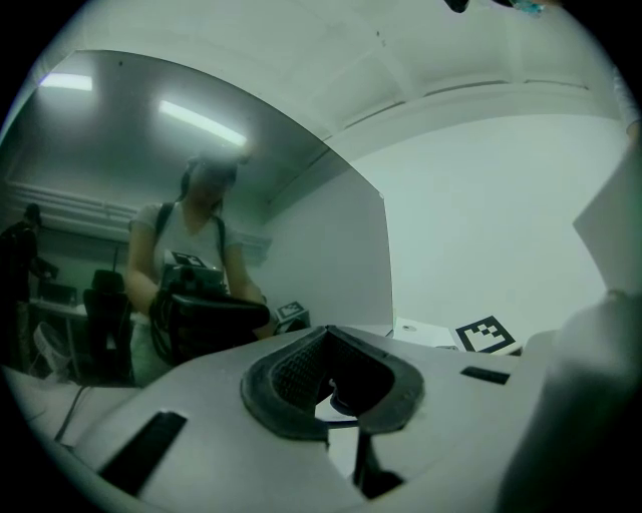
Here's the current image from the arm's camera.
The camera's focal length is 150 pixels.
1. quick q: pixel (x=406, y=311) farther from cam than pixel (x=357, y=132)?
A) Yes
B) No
B) No
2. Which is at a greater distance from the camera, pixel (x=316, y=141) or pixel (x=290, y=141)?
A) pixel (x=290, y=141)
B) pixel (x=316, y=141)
B) pixel (x=316, y=141)
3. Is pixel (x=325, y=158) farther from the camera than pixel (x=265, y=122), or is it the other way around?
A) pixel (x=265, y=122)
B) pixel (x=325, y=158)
B) pixel (x=325, y=158)
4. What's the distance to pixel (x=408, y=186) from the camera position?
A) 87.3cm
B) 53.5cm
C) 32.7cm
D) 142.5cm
D) 142.5cm
